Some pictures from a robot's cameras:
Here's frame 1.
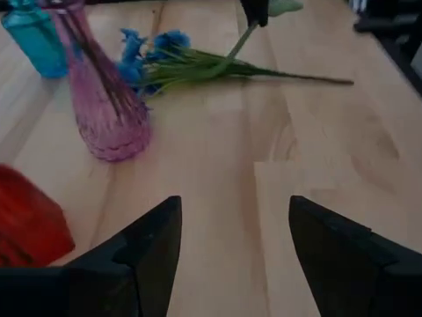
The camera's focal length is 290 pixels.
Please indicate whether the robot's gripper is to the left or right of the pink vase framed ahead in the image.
Right.
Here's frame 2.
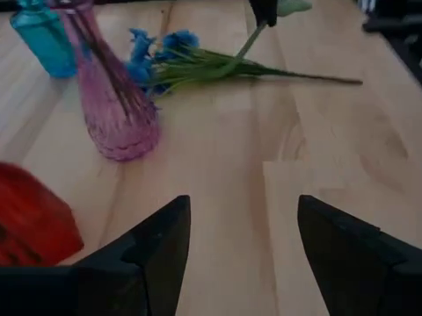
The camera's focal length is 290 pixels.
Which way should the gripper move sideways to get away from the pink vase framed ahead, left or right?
Right.
